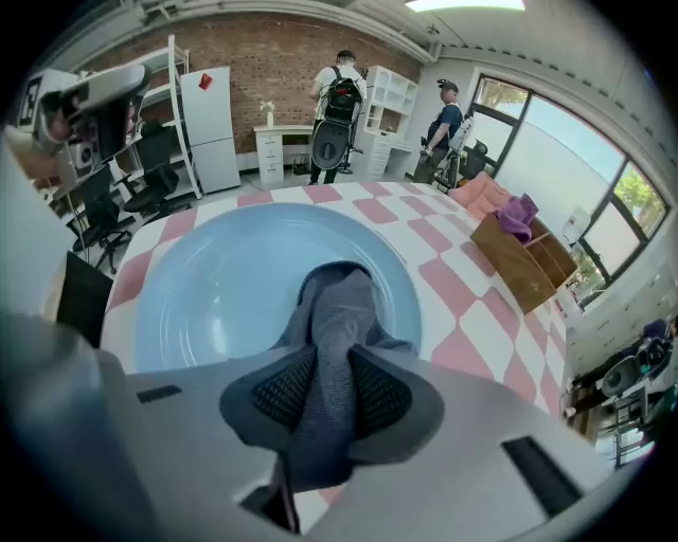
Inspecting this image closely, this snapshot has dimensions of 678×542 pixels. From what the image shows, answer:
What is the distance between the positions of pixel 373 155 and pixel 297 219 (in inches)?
114.12

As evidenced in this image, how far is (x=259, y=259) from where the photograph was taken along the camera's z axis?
15.6 cm

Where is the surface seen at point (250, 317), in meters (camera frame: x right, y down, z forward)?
(-0.078, 0.045, 0.130)

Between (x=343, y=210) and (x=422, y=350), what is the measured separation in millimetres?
237

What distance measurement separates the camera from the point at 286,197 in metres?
0.28

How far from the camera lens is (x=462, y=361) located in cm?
12.7

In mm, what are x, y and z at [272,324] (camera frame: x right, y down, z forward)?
(-57, 50, 131)

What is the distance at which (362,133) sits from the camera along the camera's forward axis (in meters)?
2.25

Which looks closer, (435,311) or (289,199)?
(435,311)

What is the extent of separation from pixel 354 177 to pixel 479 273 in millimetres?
2823

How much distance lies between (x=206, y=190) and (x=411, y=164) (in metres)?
3.59

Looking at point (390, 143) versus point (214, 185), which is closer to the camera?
point (214, 185)

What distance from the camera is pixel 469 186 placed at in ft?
4.26

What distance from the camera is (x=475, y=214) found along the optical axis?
1.31m

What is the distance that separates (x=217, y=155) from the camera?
141.6 cm

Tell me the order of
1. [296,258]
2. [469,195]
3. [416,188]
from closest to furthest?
[296,258]
[416,188]
[469,195]

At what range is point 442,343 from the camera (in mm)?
140
